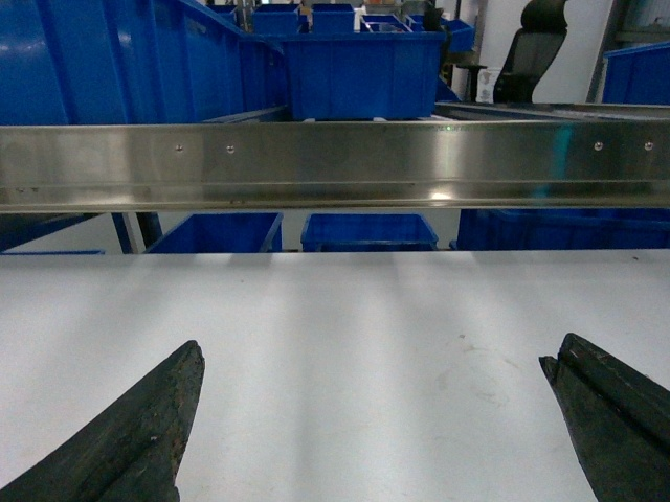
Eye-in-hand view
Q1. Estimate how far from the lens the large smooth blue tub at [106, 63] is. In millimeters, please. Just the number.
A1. 439

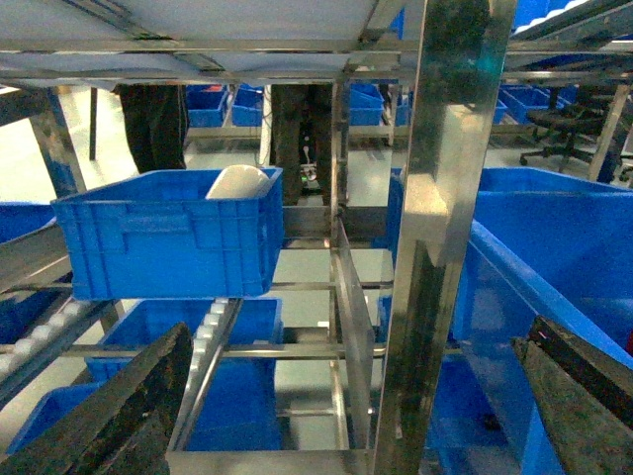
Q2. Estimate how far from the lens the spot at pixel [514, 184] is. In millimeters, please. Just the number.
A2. 1000

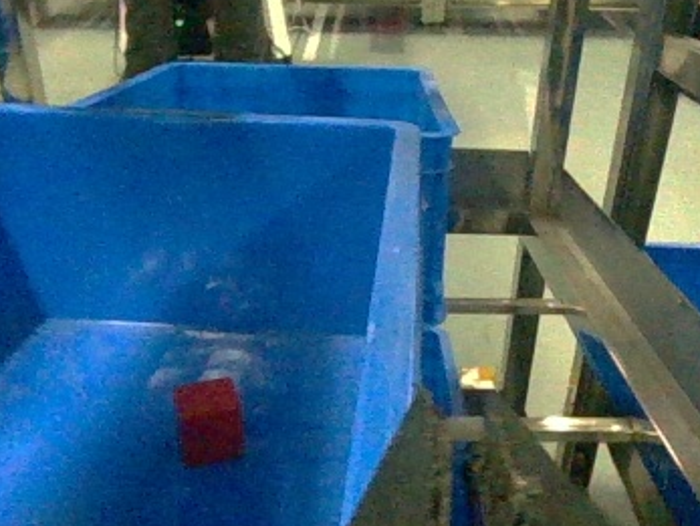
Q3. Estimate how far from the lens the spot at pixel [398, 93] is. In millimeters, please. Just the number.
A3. 1001

